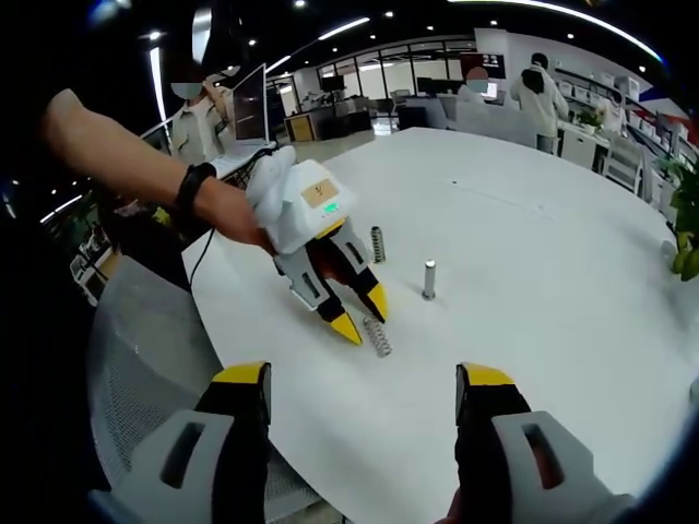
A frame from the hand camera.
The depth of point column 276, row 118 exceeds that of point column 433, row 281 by 434 centimeters.
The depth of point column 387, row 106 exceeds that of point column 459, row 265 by 434 centimeters.
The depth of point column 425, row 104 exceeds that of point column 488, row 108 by 278 centimeters.
